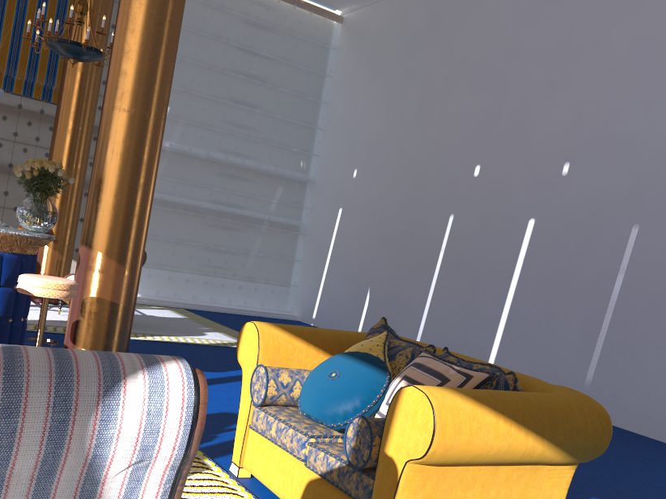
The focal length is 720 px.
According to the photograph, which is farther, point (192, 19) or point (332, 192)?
point (332, 192)

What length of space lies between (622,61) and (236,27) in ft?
22.6

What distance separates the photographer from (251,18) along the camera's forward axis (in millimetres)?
12710

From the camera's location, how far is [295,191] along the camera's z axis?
13416mm

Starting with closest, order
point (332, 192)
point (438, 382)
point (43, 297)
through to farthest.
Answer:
point (438, 382) → point (43, 297) → point (332, 192)

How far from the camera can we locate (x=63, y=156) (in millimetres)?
9750

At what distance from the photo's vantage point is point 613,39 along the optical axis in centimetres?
821

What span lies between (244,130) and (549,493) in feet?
34.7

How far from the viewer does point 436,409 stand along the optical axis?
8.28 ft

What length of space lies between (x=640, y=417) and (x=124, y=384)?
22.8 ft

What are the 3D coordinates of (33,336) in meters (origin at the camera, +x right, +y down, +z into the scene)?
(-2.96, 0.86, 7.19)

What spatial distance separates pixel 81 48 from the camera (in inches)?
321

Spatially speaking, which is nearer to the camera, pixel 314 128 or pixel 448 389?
pixel 448 389

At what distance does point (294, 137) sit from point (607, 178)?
21.9 ft

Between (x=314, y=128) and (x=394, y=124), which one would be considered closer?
(x=394, y=124)

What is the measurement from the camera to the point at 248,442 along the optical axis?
3773mm

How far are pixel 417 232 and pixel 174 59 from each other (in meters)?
5.62

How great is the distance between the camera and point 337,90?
13429 mm

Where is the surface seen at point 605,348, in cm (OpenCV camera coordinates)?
(296, 108, 764)

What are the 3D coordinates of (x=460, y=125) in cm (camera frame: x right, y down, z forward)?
(183, -177, 1027)

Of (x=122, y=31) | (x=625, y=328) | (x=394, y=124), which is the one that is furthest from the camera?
(x=394, y=124)

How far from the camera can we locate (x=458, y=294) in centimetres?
977

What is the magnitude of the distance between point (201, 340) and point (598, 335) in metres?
4.58
